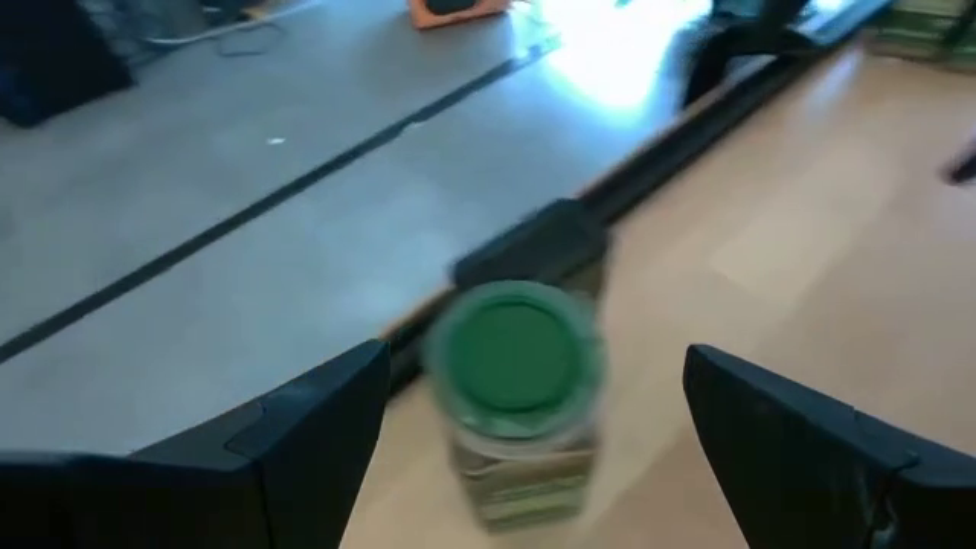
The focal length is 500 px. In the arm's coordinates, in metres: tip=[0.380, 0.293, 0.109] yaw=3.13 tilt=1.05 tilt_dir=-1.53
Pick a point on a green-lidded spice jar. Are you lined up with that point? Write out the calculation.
Green-lidded spice jar: at (511, 382)
Going straight down, the gripper lands at: (539, 389)
Offset right in the image ~ -0.006 m
Offset up in the image ~ 0.002 m
Image right, in the arm's axes = (cos(yaw), sin(yaw)) = (cos(3.13), sin(3.13)) = (-1.000, 0.012)
Image up, in the arm's axes = (-sin(yaw), cos(yaw)) = (-0.012, -1.000)
Move = offset right * image right + offset up * image up = -0.006 * (-1.000, 0.012) + 0.002 * (-0.012, -1.000) = (0.006, -0.002) m
Target = tip + move = (0.380, 0.293) + (0.006, -0.002) = (0.386, 0.291) m
Distance to move = sqrt(0.006**2 + (-0.002)**2) = 0.006 m
Lined up (within 0.02 m)? 0.006 < 0.02, so yes
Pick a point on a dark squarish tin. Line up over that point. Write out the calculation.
Dark squarish tin: at (526, 252)
Going straight down, the gripper lands at: (539, 389)
Offset right in the image ~ -0.001 m
Offset up in the image ~ 0.065 m
Image right, in the arm's axes = (cos(yaw), sin(yaw)) = (cos(3.13), sin(3.13)) = (-1.000, 0.012)
Image up, in the arm's axes = (-sin(yaw), cos(yaw)) = (-0.012, -1.000)
Move = offset right * image right + offset up * image up = -0.001 * (-1.000, 0.012) + 0.065 * (-0.012, -1.000) = (0.000, -0.065) m
Target = tip + move = (0.380, 0.293) + (0.000, -0.065) = (0.380, 0.228) m
Distance to move = sqrt(0.000**2 + (-0.065)**2) = 0.065 m
Already lined up (within 0.02 m)? 0.065 >= 0.02, so no
